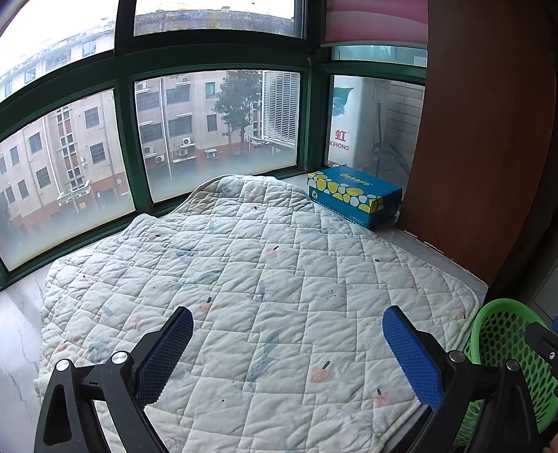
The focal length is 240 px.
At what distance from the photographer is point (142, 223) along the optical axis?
535mm

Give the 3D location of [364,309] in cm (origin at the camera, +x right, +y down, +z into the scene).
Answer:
(13.9, 13.3, 34.4)

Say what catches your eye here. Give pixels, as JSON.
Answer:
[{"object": "basket", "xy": [504, 338]}]

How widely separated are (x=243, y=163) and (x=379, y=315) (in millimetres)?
640

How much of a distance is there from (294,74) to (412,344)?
866mm

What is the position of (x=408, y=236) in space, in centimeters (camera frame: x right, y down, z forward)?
(32.2, 2.2, 52.5)

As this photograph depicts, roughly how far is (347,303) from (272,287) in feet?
0.43

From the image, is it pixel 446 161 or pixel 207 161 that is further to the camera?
pixel 207 161

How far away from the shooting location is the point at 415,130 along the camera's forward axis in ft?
3.28

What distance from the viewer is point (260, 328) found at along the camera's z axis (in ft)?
1.06

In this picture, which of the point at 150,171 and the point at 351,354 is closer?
the point at 351,354

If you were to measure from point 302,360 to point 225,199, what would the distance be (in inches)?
19.50

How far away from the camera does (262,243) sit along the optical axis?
501 millimetres

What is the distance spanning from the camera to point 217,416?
0.20 m

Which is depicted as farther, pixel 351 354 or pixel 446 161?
pixel 446 161

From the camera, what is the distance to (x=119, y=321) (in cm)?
31.2

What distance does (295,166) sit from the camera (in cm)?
90.8

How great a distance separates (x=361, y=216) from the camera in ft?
1.78
